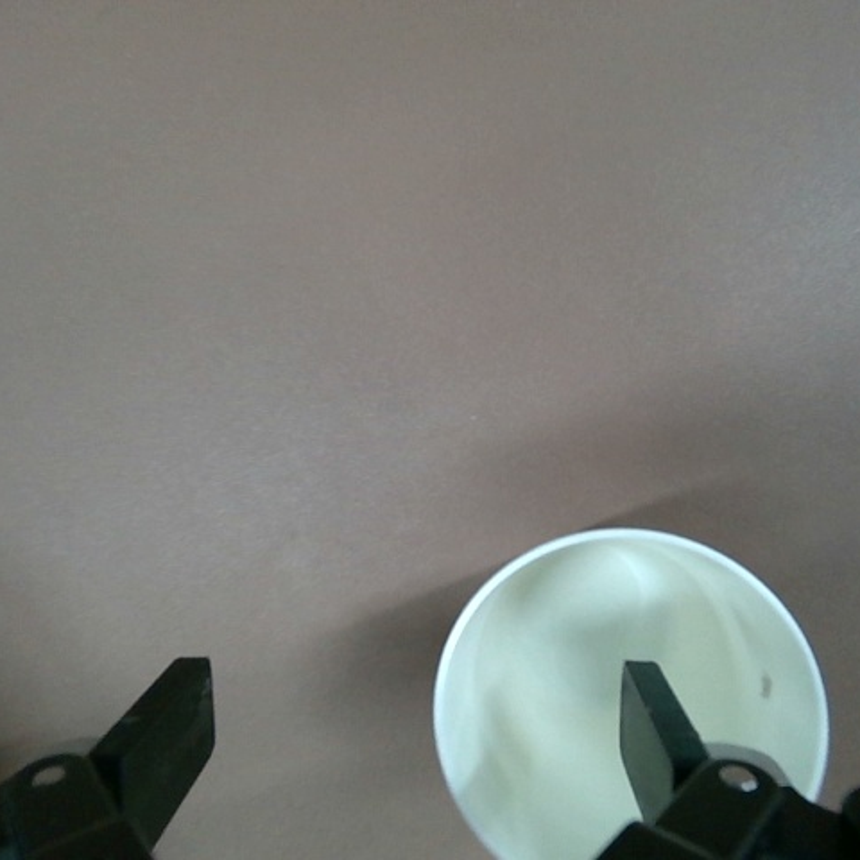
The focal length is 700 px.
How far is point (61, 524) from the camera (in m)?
0.236
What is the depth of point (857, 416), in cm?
21.5
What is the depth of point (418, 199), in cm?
23.0
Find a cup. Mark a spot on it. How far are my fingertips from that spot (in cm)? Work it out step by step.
Where the fingertips would meet: pixel (417, 700), depth ≈ 16.4 cm
Cup: pixel (529, 679), depth ≈ 21.3 cm
Ahead = object depth - fingertip depth = 21.3 - 16.4 = 4.9 cm
Right of the fingertips ≈ 3.1 cm
Down from the fingertips ≈ 1.2 cm
Straight-line distance = √(ahead² + right² + down²) = √(4.9² + 3.1² + 1.2²) = 5.9 cm
